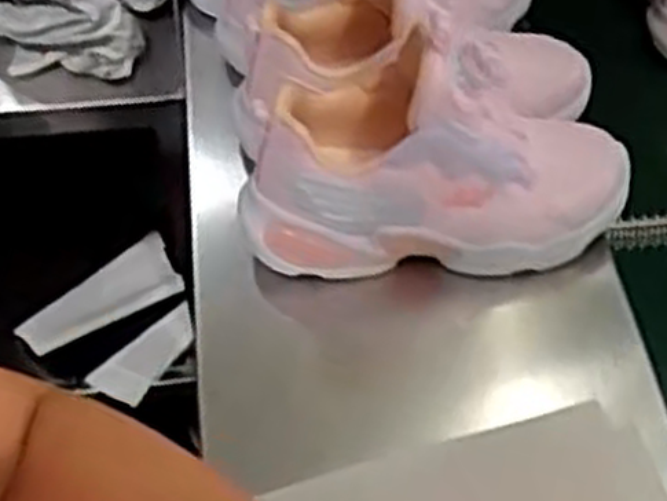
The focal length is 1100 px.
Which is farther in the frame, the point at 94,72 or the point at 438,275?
the point at 94,72

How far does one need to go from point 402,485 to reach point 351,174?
160mm

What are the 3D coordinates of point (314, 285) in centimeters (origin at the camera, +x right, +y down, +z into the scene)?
(-1.0, 1.9, 61.0)

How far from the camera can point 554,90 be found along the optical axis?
0.666 m

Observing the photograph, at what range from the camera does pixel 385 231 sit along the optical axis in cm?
58.1

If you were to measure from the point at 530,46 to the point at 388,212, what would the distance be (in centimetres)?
17.5

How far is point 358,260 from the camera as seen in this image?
0.596 meters

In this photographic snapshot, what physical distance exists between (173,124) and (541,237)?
310 millimetres

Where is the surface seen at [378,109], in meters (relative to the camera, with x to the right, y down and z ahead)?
(0.025, -0.076, 0.600)

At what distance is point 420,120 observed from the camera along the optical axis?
548 mm

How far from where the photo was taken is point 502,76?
0.643 meters

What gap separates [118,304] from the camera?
1.051m

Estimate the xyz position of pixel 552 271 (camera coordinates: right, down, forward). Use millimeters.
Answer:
(123, 12, 609)

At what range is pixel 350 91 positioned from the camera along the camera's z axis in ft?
1.952

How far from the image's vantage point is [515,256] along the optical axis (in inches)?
23.47

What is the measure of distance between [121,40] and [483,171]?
1.025 ft

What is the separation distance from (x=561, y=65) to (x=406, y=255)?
171 millimetres

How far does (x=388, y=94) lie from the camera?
0.596m

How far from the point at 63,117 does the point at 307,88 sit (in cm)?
26.5
